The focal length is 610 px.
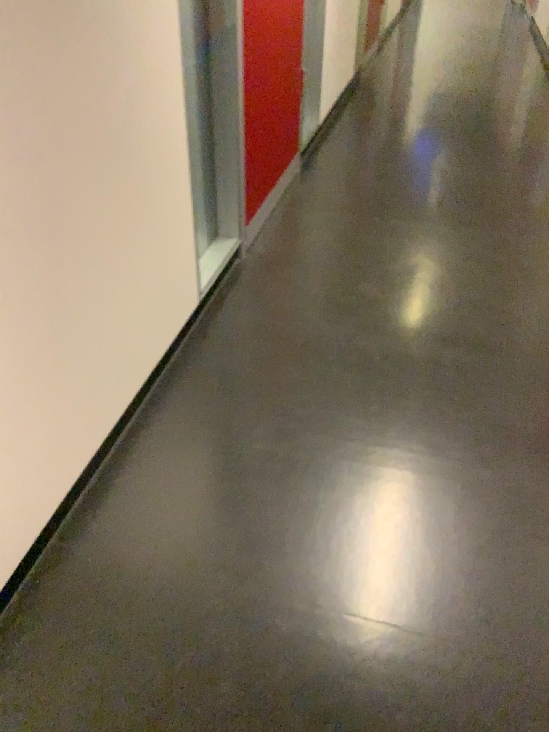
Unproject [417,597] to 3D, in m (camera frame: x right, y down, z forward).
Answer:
(0.30, 0.50, 1.27)

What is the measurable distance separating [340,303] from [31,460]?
1276mm

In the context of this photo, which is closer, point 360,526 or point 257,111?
point 360,526

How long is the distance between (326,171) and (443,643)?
8.40ft

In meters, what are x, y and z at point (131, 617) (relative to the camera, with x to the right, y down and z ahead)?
(-0.28, 0.52, 1.23)

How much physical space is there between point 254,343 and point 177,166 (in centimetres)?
60

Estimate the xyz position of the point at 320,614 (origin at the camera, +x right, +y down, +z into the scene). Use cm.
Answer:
(10, 52, 124)

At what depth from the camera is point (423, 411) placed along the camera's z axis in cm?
173

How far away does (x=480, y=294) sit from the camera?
7.36 ft

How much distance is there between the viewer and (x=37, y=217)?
1.09m

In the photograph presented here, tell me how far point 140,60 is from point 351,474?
1.10 meters

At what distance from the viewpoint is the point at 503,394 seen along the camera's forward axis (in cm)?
179

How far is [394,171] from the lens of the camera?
3258 mm

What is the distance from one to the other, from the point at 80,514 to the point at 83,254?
602mm

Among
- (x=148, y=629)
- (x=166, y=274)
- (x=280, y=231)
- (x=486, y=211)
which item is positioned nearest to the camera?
(x=148, y=629)

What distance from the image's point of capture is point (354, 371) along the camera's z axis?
1873 millimetres

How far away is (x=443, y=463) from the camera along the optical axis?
1.57 m

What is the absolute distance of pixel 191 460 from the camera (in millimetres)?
1573

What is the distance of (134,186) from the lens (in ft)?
4.75

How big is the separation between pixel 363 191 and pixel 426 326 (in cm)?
119

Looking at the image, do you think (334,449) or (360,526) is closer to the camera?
(360,526)

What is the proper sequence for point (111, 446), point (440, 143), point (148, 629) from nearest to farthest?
point (148, 629) < point (111, 446) < point (440, 143)

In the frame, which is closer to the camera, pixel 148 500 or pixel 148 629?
pixel 148 629
